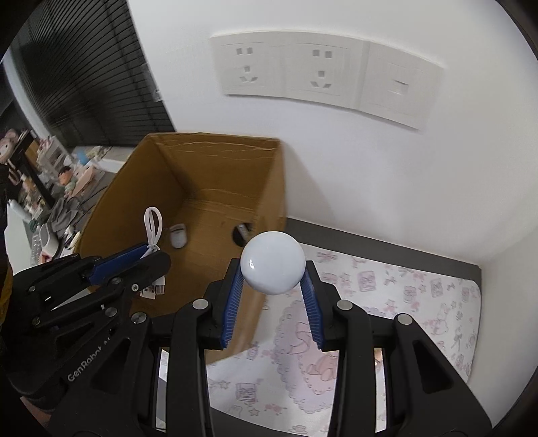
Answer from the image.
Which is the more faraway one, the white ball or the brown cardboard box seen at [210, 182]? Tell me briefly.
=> It would be the brown cardboard box.
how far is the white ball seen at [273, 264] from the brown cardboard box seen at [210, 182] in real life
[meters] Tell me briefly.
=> Close to 0.373 metres.
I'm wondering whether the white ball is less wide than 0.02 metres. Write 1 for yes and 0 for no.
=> 0
